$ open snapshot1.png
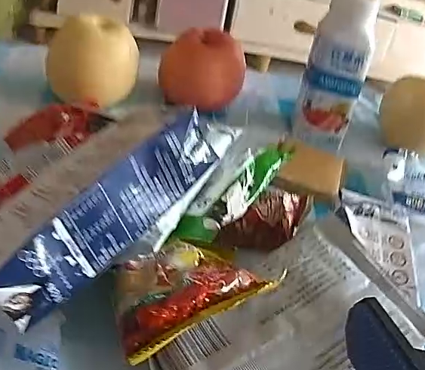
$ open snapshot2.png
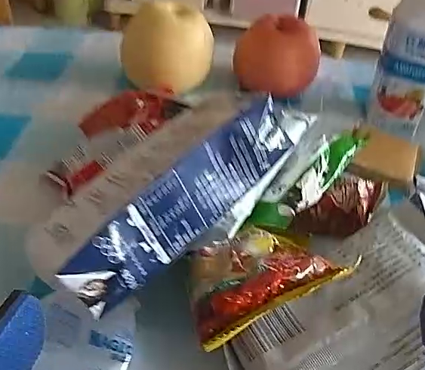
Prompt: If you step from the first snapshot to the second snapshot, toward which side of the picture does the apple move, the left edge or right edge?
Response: Right edge

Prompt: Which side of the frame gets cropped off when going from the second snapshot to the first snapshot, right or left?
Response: Left

